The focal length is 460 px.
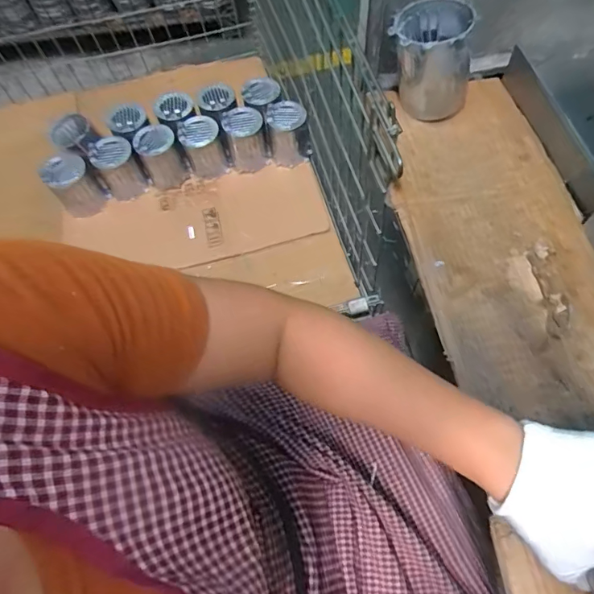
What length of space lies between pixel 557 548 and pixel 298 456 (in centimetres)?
28.5

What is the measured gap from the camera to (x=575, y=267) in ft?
1.620

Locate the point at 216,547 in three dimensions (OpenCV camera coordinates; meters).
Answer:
(-0.047, 0.149, 0.282)

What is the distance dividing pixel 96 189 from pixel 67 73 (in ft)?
3.547

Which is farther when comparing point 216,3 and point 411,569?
point 216,3

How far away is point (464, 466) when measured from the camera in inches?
13.31

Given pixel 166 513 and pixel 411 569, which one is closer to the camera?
pixel 166 513

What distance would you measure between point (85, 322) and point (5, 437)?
0.209 ft

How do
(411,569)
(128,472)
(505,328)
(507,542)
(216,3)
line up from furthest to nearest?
1. (216,3)
2. (411,569)
3. (505,328)
4. (507,542)
5. (128,472)

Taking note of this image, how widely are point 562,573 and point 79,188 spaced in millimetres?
1001

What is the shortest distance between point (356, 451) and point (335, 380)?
0.943 feet

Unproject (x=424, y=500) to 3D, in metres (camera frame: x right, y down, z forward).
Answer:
(0.167, 0.264, 0.605)

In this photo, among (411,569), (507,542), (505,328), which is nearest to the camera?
(507,542)

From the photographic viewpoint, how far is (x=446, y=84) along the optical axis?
1.746 feet

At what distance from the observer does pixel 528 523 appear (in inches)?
12.80

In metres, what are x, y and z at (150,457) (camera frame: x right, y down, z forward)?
(-0.082, 0.090, 0.266)

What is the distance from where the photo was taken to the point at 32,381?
0.715ft

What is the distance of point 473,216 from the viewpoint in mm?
532

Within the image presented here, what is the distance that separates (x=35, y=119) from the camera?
50.57 inches

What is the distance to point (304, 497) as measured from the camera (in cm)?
51.3

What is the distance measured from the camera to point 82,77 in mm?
1812

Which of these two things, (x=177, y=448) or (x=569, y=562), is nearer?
(x=177, y=448)

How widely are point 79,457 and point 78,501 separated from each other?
0.020 meters
